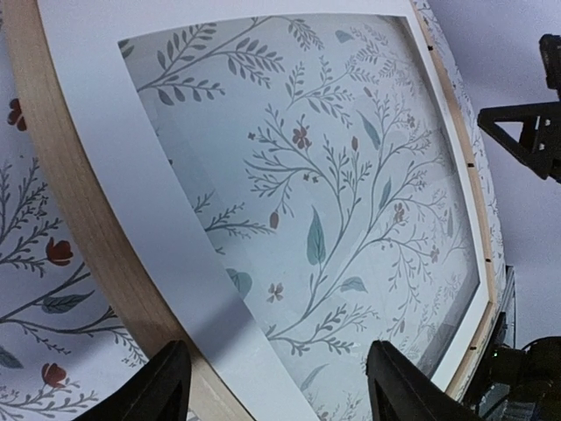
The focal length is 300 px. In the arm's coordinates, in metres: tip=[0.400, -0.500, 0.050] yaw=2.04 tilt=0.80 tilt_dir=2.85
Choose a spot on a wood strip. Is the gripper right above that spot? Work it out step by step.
Wood strip: pixel (119, 274)
Spot straight below the gripper: (235, 333)
Offset right in the picture ≈ -0.048 m
Offset up in the picture ≈ 0.028 m
Picture right, in the arm's axes = (cos(yaw), sin(yaw)) = (cos(2.04), sin(2.04)) = (-0.452, 0.892)
Picture up, in the arm's axes = (-sin(yaw), cos(yaw)) = (-0.892, -0.452)
Move = offset right × picture right + offset up × picture up = -0.048 × (-0.452, 0.892) + 0.028 × (-0.892, -0.452) = (-0.003, -0.055) m
New position = tip + move = (0.400, -0.500) + (-0.003, -0.055) = (0.397, -0.555) m
Distance to move = √((-0.003)² + (-0.055)²) = 0.055 m
Lined up (within 0.02 m)? 0.055 ≥ 0.02, so no
